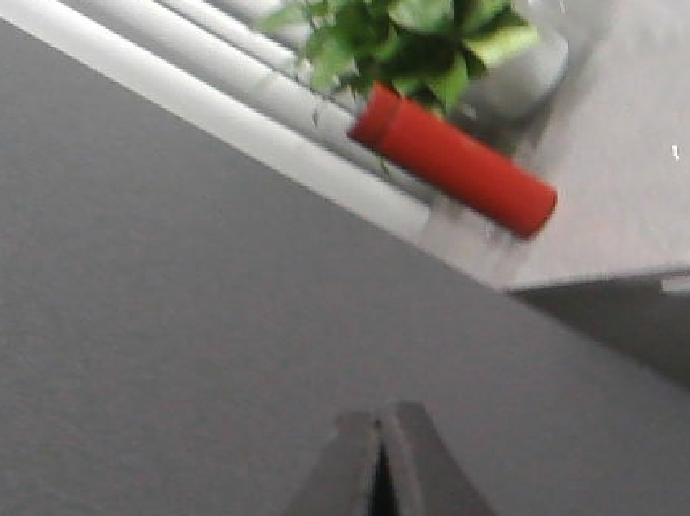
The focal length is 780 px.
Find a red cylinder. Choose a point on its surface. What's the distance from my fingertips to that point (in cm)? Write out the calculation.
Where the fingertips would meet: pixel (387, 455), depth: about 11.7 cm
Red cylinder: pixel (455, 163), depth: about 77.3 cm
Ahead = object depth - fingertip depth = 77.3 - 11.7 = 65.6 cm
Right of the fingertips: about 7.1 cm
Down from the fingertips: about -10.9 cm
Distance = sqrt(ahead^2 + right^2 + down^2) = sqrt(65.6^2 + 7.1^2 + (-10.9)^2) = 66.9 cm
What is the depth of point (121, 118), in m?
0.51
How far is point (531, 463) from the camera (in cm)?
45.3
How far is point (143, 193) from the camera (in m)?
0.46
